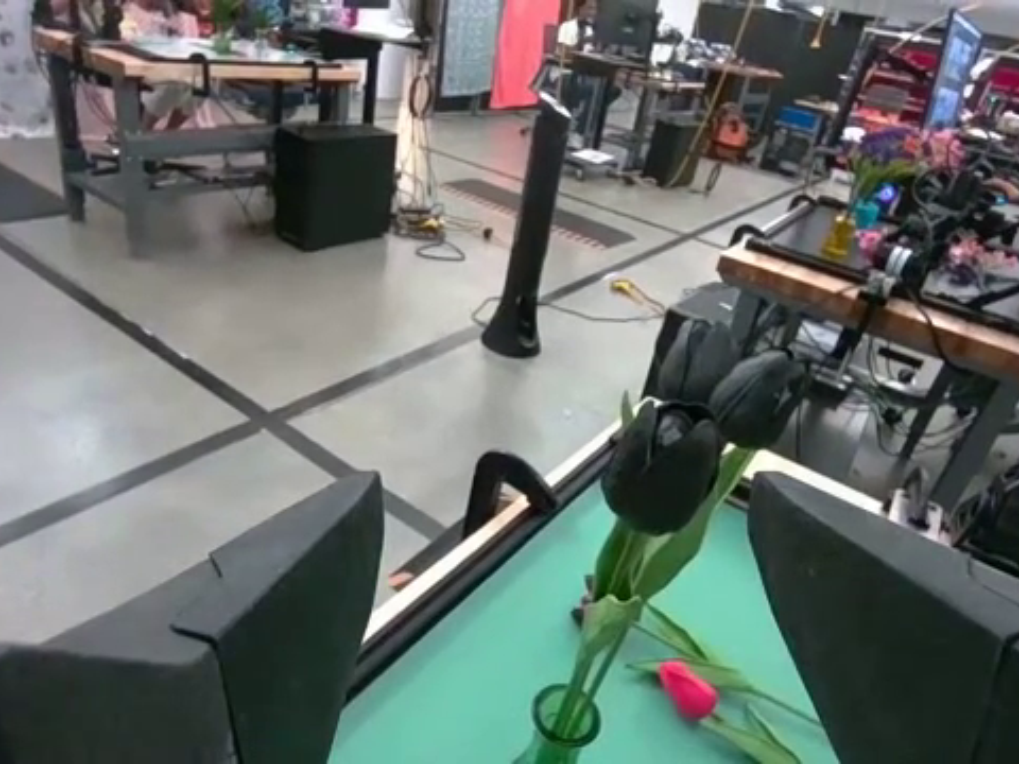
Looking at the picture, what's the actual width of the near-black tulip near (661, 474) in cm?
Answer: 3.3 cm
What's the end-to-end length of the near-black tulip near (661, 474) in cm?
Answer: 4.6 cm
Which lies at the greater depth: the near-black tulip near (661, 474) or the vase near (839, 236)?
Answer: the vase
